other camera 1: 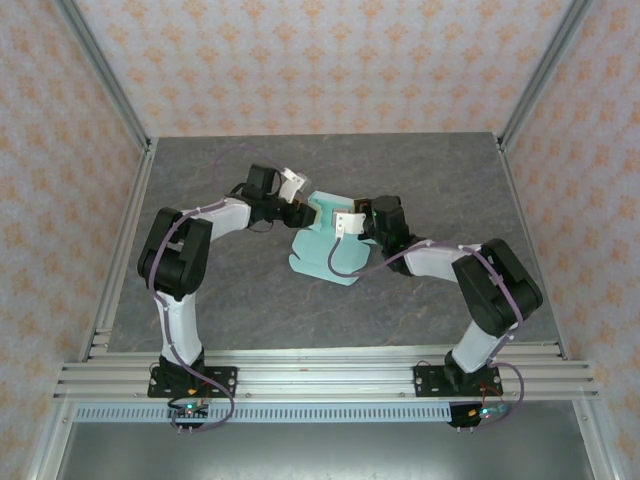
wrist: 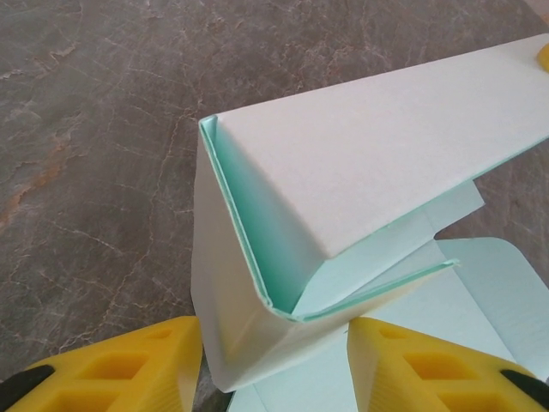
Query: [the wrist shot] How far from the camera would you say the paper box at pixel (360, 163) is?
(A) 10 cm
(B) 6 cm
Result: B
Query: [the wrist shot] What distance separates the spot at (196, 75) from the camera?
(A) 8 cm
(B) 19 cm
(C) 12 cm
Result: B
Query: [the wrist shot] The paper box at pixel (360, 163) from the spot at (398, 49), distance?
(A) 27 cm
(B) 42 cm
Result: A
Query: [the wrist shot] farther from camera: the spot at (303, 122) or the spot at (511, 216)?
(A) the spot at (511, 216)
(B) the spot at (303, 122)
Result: A
